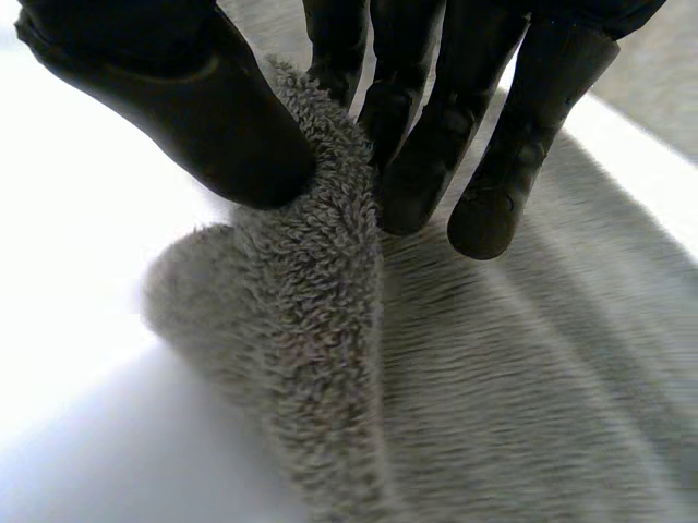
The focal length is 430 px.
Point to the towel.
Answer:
(317, 316)

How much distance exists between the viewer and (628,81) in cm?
63.7
